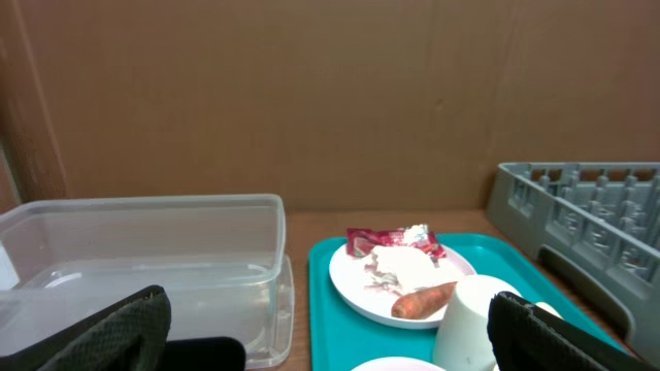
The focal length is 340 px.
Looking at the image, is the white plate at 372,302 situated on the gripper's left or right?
right
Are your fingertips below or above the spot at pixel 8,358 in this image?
above
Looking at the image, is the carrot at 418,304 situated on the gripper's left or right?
right
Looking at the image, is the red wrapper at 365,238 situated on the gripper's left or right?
right
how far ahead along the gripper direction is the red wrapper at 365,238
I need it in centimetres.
~32 cm
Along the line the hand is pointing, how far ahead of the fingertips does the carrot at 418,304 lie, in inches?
~8 in
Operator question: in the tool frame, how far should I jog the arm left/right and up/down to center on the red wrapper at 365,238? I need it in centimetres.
right: 5 cm and down: 20 cm
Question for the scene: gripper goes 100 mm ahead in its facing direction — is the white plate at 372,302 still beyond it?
yep
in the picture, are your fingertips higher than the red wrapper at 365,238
nope
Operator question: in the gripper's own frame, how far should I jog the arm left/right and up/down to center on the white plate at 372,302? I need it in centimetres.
right: 5 cm and down: 23 cm
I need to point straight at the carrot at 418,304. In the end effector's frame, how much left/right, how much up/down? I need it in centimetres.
right: 9 cm and down: 20 cm
